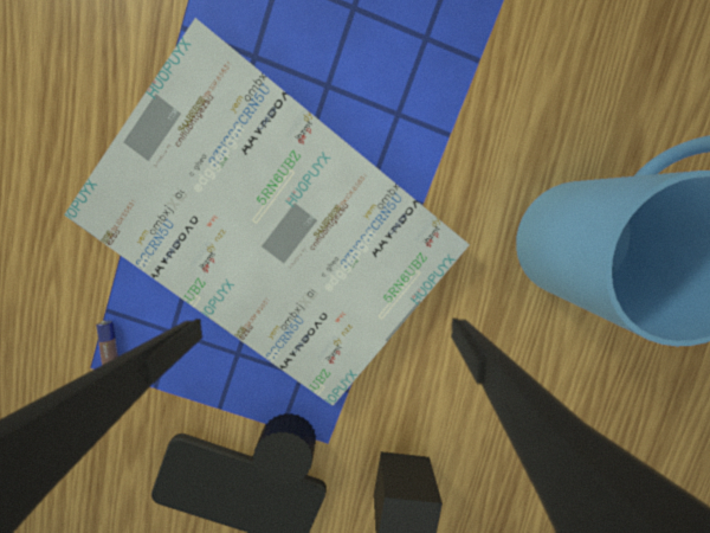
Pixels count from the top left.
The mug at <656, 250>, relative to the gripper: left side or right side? Compared with the jaws, the mug at <656, 250> is off to the right.
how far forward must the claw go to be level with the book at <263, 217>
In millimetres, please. Projected onto the approach axis, the distance from the fingertips to the book at <263, 217> comes to 114 millimetres.
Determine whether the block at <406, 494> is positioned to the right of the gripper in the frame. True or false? True.
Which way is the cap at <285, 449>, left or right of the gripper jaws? In this image, the cap at <285, 449> sits on the gripper's left.
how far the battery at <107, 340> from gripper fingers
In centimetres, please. From the fingertips, the distance to the battery at <107, 340> comes to 22.7 centimetres.
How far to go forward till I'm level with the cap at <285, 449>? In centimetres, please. The forward distance from the fingertips along the gripper's axis to the cap at <285, 449> is 9.9 centimetres.
